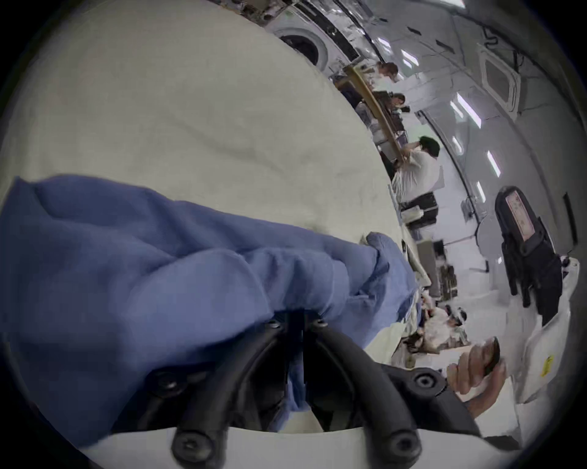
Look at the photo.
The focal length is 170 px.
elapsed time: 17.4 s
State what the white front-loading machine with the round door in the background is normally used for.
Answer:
Washing or drying clothes
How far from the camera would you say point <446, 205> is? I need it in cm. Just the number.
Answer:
483.7
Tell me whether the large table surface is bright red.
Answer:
No, the table surface is a pale cream colour.
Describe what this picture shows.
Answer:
A wide-angle view from a gripper shows its black jaws at a crumpled blue cloth on a pale table, with several people working in a bright room behind.
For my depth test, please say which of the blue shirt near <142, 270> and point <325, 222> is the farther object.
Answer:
point <325, 222>
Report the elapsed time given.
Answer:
17.4 seconds
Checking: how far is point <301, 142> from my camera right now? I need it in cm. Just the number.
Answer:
18.4
